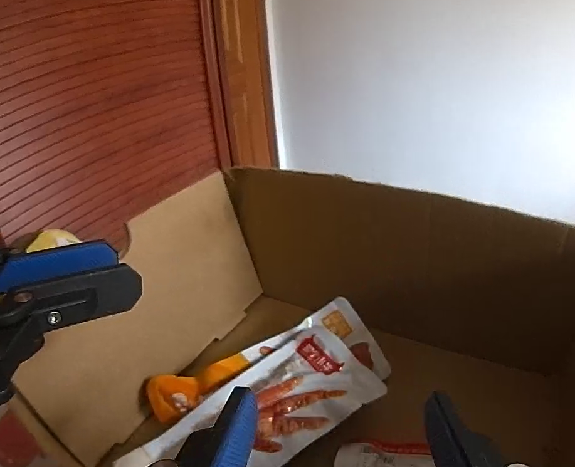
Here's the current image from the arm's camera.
Camera-to-spot at pixel 204,19 range?
(A) 925 millimeters
(B) 489 millimeters
A
Camera-to-spot at pixel 246,26 range?
(A) 1103 millimeters
(B) 1780 millimeters
B
Camera-to-spot at pixel 568,336 range?
(A) 205 millimeters
(B) 101 millimeters
A
Camera-to-spot at pixel 237,411 range?
(A) 20 millimeters
(B) 58 millimeters
(C) 35 millimeters
(D) 98 millimeters
D
